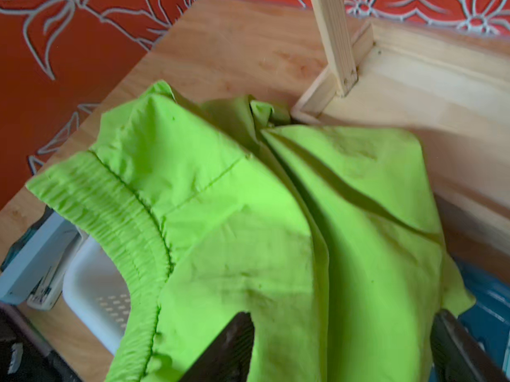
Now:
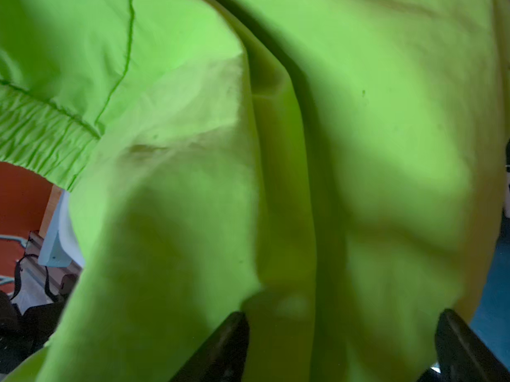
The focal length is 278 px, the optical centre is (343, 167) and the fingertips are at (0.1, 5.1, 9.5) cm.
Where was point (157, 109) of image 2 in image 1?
[241, 246]
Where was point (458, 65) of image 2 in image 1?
[423, 294]
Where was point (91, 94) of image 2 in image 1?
[166, 193]
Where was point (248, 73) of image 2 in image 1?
[313, 251]
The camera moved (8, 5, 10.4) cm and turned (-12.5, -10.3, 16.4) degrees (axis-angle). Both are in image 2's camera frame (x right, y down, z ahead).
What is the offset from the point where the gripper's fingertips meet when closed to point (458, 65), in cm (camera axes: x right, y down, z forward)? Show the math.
Same point in image 1: (423, 294)
Lens distortion: small, but non-square pixels can throw off triangulation
Depth ≈ 11.5 cm
Right of the camera ≈ 4.8 cm
Down from the camera ≈ -4.0 cm
Offset = (right, down, depth) - fingertips = (4.8, -4.0, 11.5) - (0.1, 5.1, 9.5) = (4.7, -9.1, 2.0) cm
Would closing now pinch that exact spot? no
